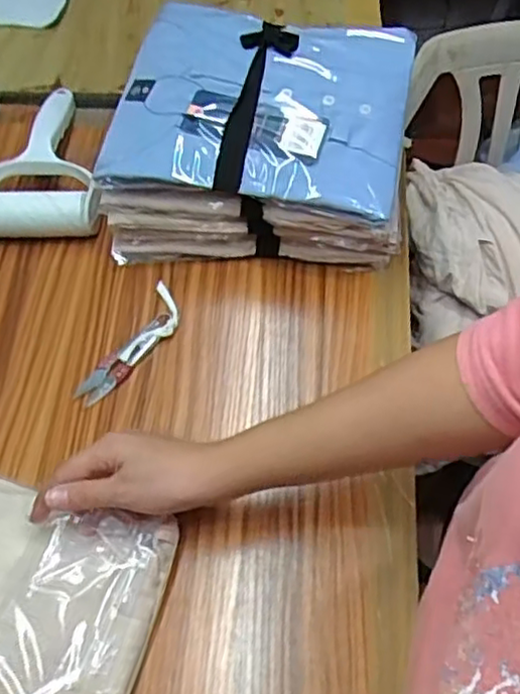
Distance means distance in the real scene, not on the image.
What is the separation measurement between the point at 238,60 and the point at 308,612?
45.9 centimetres

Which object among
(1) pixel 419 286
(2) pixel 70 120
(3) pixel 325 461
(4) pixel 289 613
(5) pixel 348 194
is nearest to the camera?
(3) pixel 325 461

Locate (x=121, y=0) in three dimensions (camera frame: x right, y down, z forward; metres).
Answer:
(-0.165, -0.415, 0.821)

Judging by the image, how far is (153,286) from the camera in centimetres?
62.8

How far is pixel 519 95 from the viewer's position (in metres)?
1.002

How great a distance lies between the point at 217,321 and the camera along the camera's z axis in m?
0.612

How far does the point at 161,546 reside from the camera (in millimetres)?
489

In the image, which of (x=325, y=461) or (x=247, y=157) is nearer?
(x=325, y=461)

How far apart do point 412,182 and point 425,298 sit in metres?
0.179

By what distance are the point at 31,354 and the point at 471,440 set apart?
0.395 meters

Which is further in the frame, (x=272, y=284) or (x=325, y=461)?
(x=272, y=284)

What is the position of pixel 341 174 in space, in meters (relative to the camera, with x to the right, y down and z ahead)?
(0.067, -0.143, 0.556)

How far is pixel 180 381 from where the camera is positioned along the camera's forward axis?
1.927ft

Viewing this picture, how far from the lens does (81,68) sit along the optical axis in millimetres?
771

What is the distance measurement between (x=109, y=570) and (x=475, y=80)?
2.793ft

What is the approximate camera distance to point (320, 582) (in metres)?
0.503

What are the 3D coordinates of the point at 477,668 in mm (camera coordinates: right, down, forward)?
(82, 121, 255)

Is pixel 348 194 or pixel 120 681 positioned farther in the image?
pixel 348 194

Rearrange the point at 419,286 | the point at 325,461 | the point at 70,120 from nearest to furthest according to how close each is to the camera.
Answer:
the point at 325,461, the point at 70,120, the point at 419,286

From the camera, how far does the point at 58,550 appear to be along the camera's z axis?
0.482m

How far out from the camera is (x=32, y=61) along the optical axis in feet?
2.557

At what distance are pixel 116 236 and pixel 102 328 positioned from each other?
3.31 inches

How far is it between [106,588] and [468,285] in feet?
1.813
